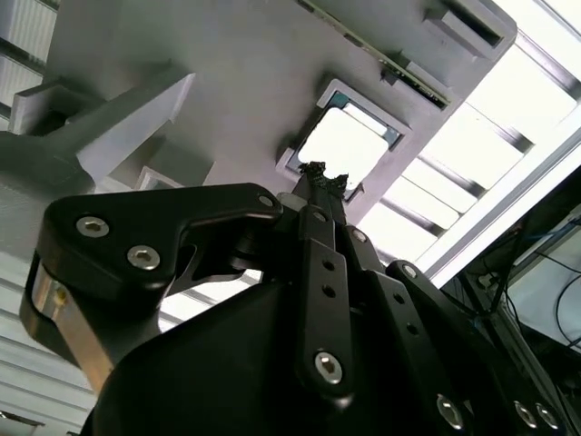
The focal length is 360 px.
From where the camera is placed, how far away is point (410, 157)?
0.231m

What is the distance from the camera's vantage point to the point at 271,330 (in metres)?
0.076

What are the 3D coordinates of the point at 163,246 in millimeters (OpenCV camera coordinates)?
(-27, 7, 79)

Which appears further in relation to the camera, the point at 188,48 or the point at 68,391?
the point at 68,391

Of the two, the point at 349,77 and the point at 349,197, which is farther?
the point at 349,197

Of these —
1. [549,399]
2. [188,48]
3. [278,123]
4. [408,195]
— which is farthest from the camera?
[549,399]

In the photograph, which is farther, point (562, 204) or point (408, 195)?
point (562, 204)

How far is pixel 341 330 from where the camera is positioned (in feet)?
0.241

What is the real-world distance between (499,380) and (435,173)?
0.595 feet

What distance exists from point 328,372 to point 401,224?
220 mm

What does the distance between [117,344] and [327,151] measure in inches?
6.69

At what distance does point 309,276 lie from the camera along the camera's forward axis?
0.279 feet

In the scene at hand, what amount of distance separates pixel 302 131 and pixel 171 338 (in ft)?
0.585

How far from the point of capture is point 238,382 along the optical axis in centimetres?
6.2

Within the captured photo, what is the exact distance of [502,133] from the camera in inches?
9.03

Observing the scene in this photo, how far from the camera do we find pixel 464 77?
0.204 metres

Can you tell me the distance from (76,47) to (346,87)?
6.07 inches

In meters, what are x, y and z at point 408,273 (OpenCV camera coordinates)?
(0.039, 0.019, 0.117)

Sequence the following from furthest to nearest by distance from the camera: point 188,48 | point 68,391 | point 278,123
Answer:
point 68,391 > point 278,123 > point 188,48

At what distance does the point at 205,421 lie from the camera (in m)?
0.054

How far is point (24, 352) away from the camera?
358 millimetres

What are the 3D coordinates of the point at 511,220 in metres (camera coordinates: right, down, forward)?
(0.163, 0.003, 0.261)

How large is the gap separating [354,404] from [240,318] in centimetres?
2.7
